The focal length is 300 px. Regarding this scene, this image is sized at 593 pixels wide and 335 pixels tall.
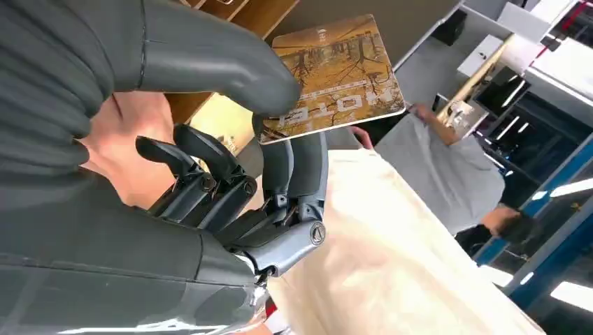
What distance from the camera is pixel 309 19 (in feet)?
1.101

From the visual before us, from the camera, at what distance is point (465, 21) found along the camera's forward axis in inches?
97.55

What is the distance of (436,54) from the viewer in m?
2.560

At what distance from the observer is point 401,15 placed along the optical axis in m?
0.287

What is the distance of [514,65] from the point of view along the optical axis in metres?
2.686

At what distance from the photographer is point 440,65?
2553 millimetres

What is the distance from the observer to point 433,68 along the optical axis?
2573 millimetres

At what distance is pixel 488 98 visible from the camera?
2745 mm

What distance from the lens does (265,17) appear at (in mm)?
286
